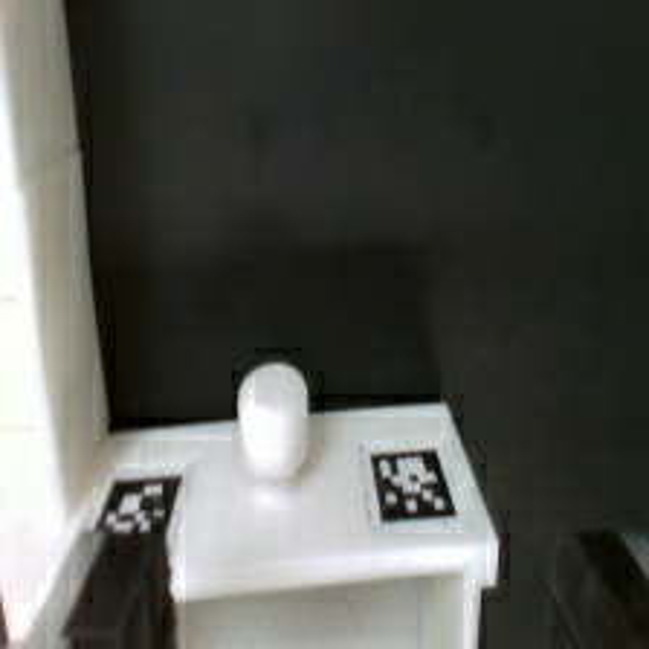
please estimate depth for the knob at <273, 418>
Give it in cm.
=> 11.5 cm
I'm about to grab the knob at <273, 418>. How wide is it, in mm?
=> 18 mm
